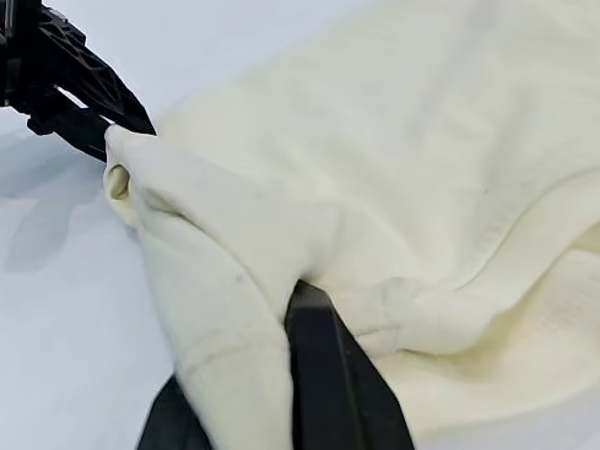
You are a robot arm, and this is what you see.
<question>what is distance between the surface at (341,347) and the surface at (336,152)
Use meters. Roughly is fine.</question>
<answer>0.14 m</answer>
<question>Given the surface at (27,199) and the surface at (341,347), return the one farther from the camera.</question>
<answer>the surface at (27,199)</answer>
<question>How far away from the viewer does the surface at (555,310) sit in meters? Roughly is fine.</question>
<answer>0.11 m</answer>
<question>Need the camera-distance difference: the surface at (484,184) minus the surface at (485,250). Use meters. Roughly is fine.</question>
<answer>0.03 m</answer>
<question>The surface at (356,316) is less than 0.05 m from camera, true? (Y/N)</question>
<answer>N</answer>
